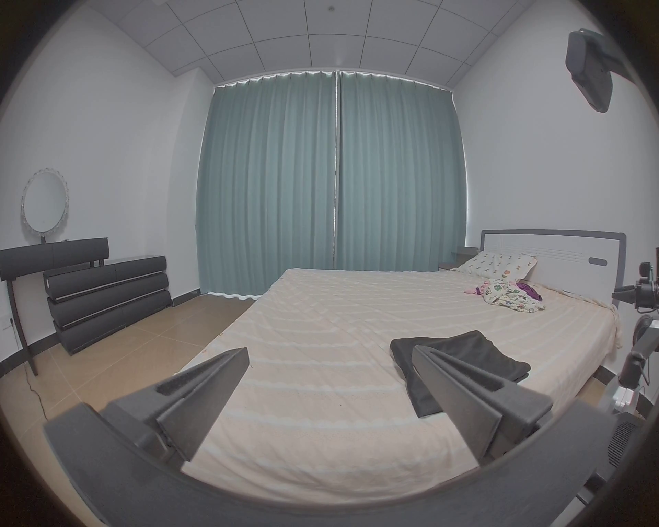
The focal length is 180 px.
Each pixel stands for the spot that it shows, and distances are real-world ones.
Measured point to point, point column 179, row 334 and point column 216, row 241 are 117.7 cm apart.
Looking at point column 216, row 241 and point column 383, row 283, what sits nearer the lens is point column 383, row 283.
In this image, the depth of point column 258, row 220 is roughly 186.6 cm.
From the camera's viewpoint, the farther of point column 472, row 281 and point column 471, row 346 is point column 472, row 281.
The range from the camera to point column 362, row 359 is 38.0 cm.
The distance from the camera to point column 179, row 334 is 104.9 cm.
